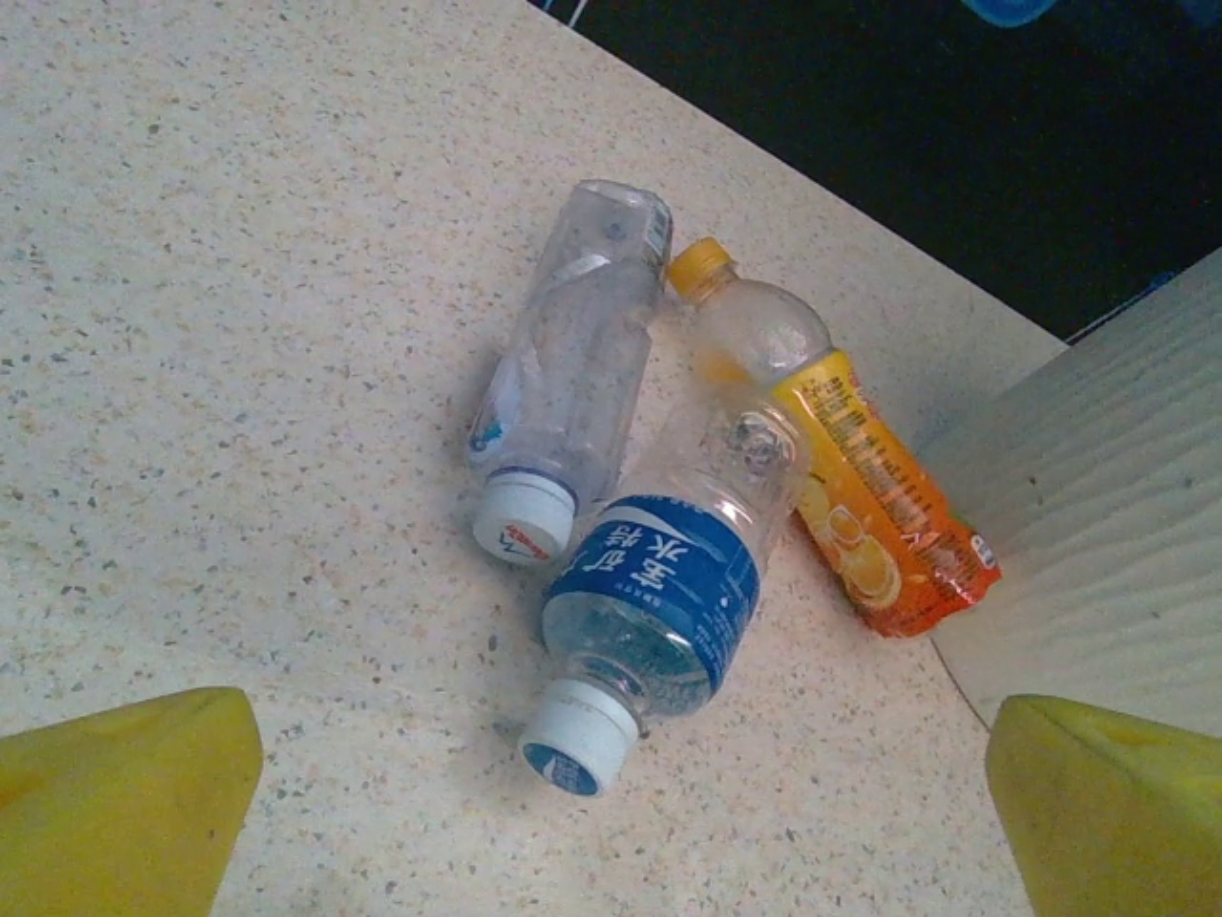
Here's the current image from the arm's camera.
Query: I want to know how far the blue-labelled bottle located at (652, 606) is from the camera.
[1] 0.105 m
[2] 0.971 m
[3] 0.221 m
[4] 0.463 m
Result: [3] 0.221 m
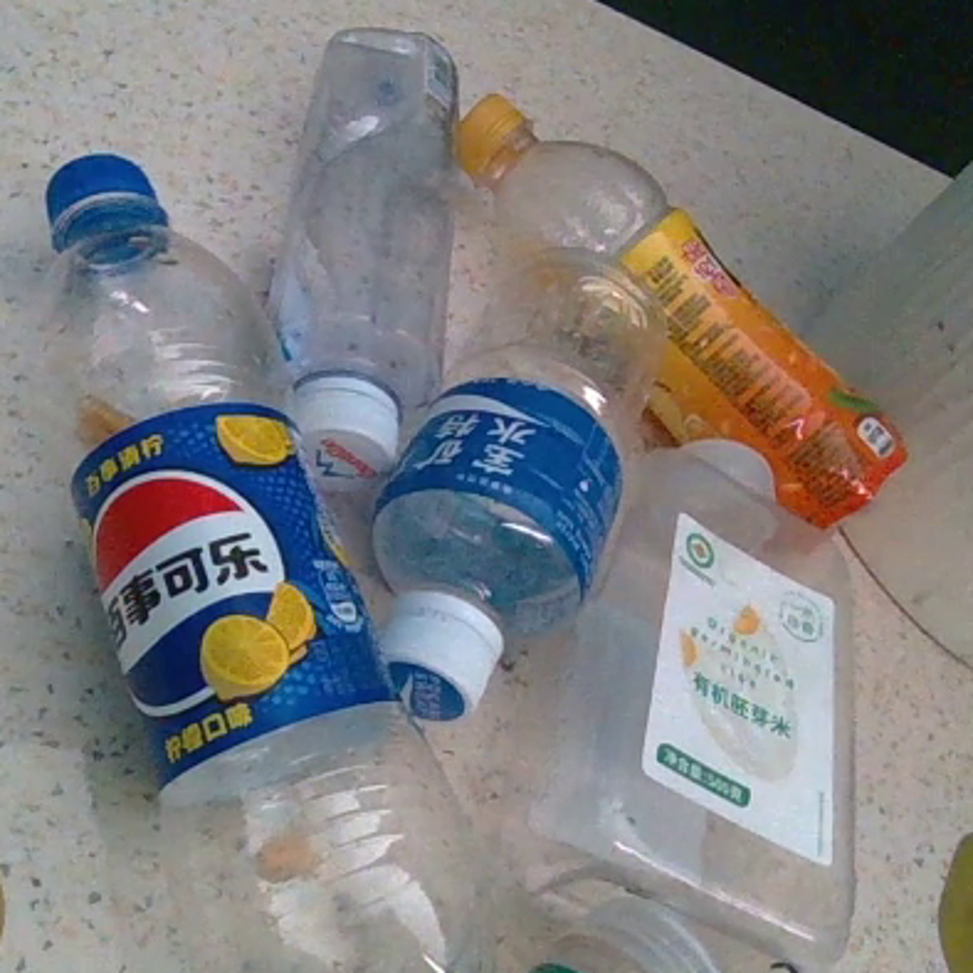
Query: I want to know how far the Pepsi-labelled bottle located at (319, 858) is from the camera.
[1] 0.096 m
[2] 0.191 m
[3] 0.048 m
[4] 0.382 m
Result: [2] 0.191 m
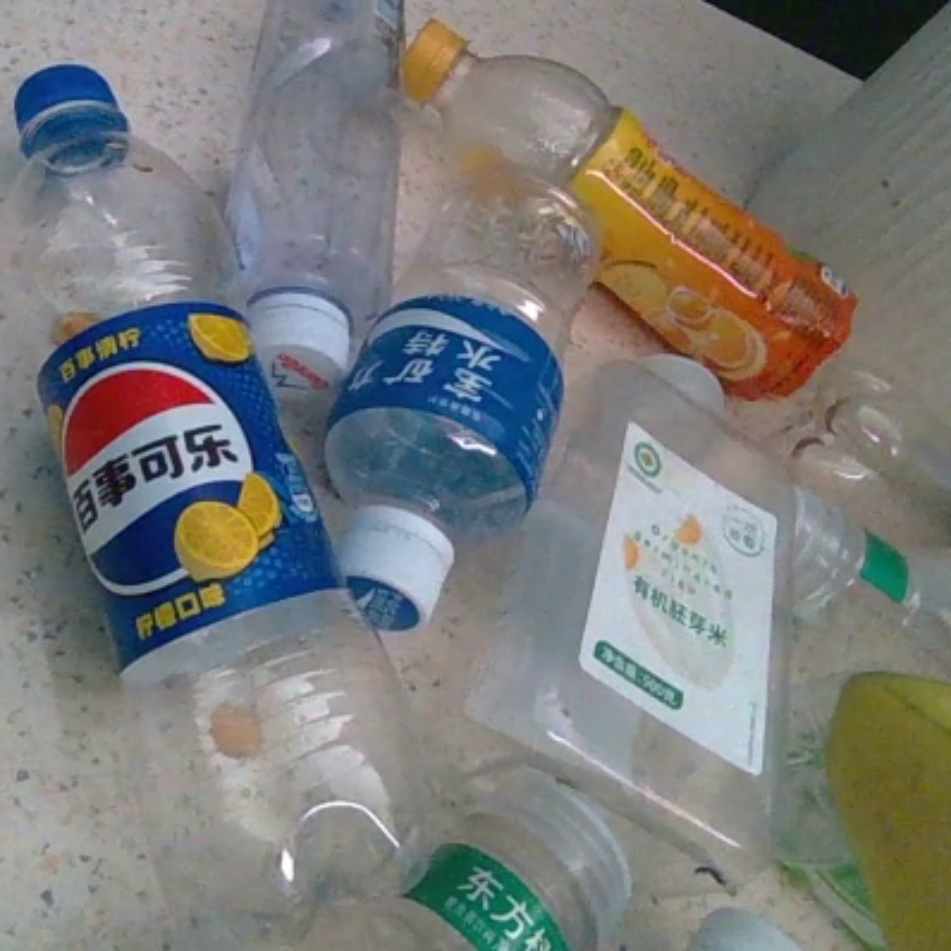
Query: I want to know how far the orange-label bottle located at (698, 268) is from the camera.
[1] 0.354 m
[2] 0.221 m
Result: [1] 0.354 m
